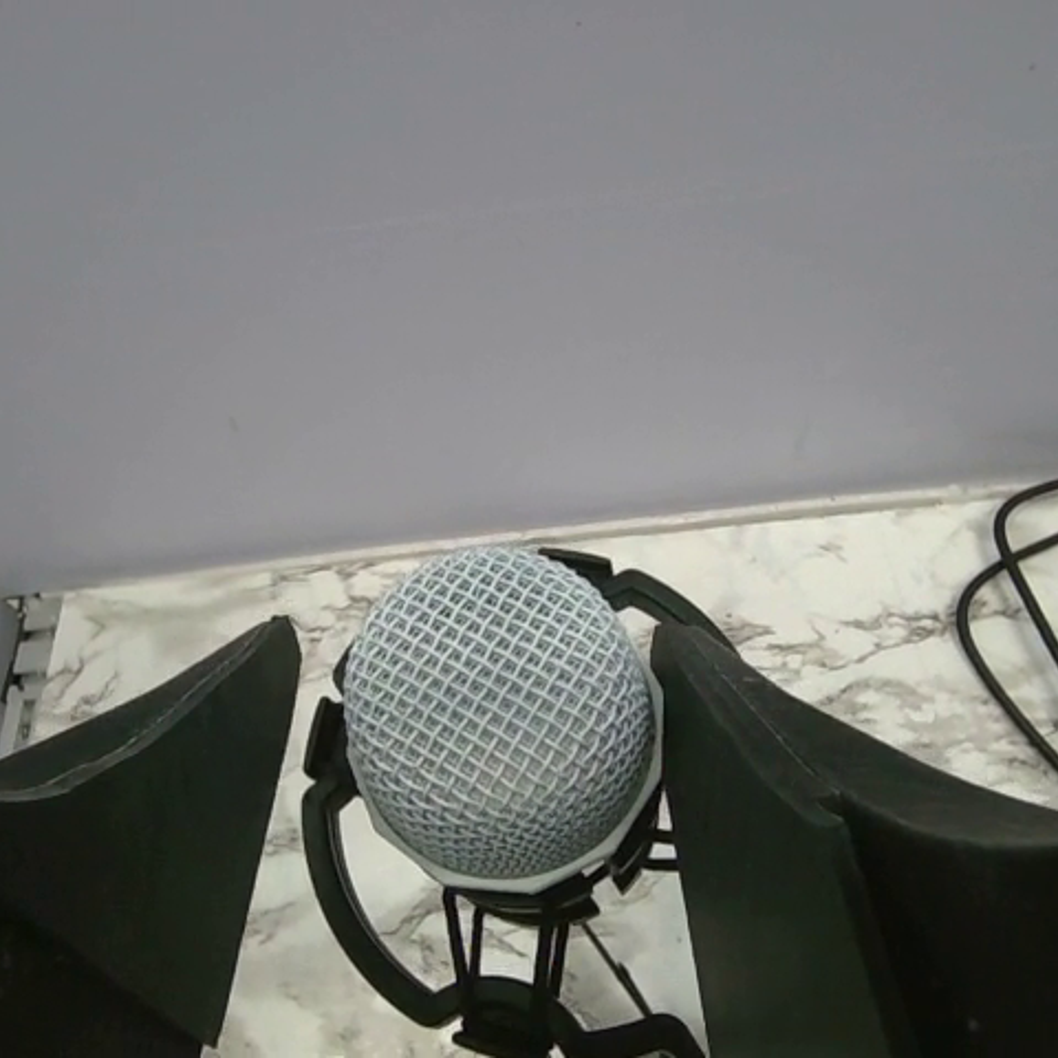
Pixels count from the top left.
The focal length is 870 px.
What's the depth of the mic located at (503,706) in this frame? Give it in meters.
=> 0.114 meters
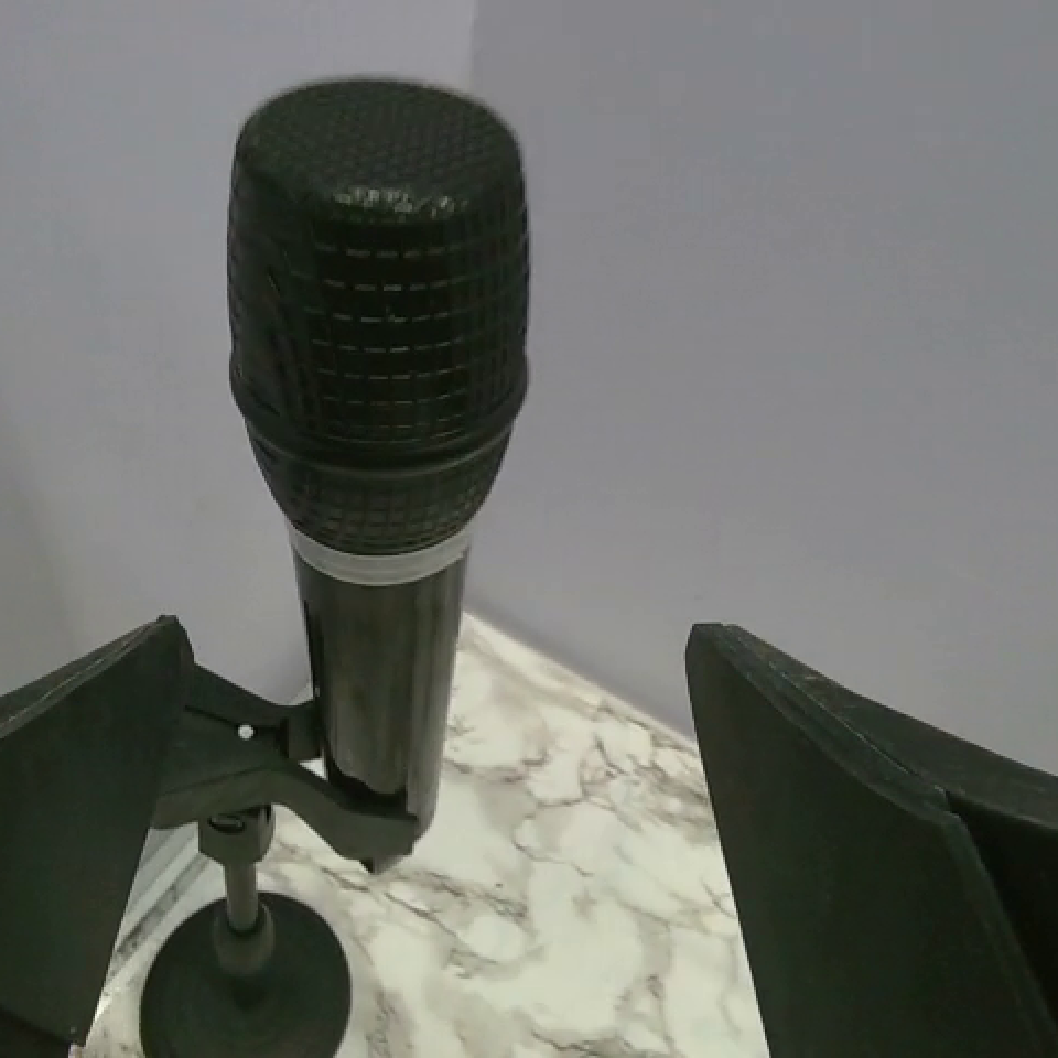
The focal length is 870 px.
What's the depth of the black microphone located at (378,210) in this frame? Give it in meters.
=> 0.095 meters
